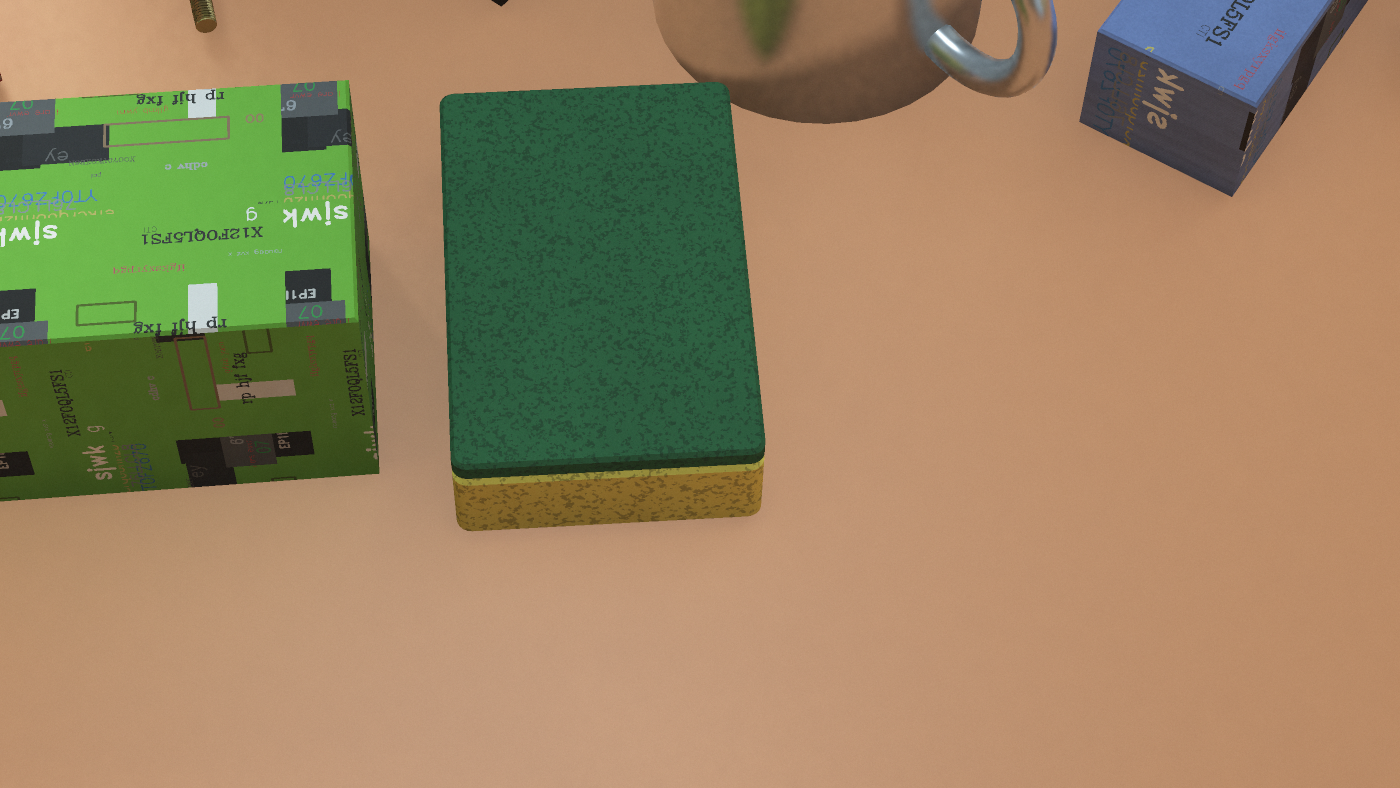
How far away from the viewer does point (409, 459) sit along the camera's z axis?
709 millimetres

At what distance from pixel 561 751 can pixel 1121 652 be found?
0.135 m

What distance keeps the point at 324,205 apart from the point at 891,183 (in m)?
0.165

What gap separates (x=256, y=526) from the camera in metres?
0.698

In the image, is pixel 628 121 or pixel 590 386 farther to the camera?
pixel 628 121

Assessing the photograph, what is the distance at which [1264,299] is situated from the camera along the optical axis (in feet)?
2.432

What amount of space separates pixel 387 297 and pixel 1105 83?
19.5 cm

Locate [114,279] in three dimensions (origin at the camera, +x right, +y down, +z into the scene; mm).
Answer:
(-133, -26, 657)

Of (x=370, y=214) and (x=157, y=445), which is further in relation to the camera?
(x=370, y=214)

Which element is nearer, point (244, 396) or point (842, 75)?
point (244, 396)

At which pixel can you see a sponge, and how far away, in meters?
(598, 308), 0.698 meters

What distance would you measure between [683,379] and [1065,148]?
14.4cm

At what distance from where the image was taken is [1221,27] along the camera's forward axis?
2.434 feet

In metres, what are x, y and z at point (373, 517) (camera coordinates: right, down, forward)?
(-0.079, 0.030, 0.700)

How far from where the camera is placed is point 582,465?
0.675 metres

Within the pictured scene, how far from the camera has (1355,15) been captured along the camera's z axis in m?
0.792

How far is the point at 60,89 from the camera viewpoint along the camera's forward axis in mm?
773

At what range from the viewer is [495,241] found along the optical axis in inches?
27.91
